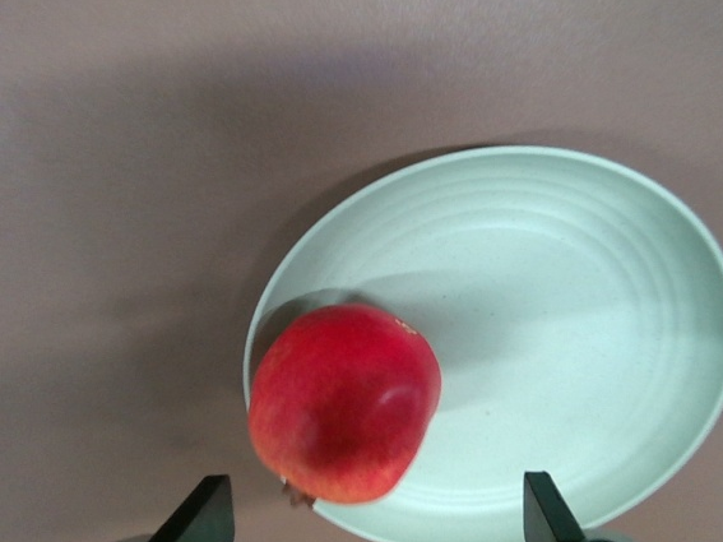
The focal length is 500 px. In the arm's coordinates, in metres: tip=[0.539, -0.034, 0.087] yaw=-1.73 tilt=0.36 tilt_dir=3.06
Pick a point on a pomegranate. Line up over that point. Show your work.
Pomegranate: pixel (344, 397)
Going straight down, the gripper lands at: (379, 446)
Error right in the picture ≈ -0.011 m
Error up in the picture ≈ 0.020 m
Picture right, in the arm's axes = (cos(yaw), sin(yaw)) = (cos(-1.73), sin(-1.73)) = (-0.159, -0.987)
Picture up, in the arm's axes = (-sin(yaw), cos(yaw)) = (0.987, -0.159)
Move = error right · picture right + error up · picture up = -0.011 · (-0.159, -0.987) + 0.020 · (0.987, -0.159) = (0.021, 0.008) m
Goal = tip + move = (0.539, -0.034) + (0.021, 0.008) = (0.560, -0.026) m
Distance to move = √(0.021² + 0.008²) = 0.022 m
Lined up to begin with (within 0.02 m)? 0.022 ≥ 0.02, so no
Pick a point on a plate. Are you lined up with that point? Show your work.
Plate: pixel (570, 295)
Going straight down, the gripper lands at: (379, 446)
Error right in the picture ≈ 0.088 m
Error up in the picture ≈ 0.027 m
Picture right, in the arm's axes = (cos(yaw), sin(yaw)) = (cos(-1.73), sin(-1.73)) = (-0.159, -0.987)
Picture up, in the arm's axes = (-sin(yaw), cos(yaw)) = (0.987, -0.159)
Move = error right · picture right + error up · picture up = 0.088 · (-0.159, -0.987) + 0.027 · (0.987, -0.159) = (0.013, -0.091) m
Goal = tip + move = (0.539, -0.034) + (0.013, -0.091) = (0.552, -0.125) m
Distance to move = √(0.013² + (-0.091)²) = 0.092 m
Lined up (within 0.02 m)? 0.092 ≥ 0.02, so no
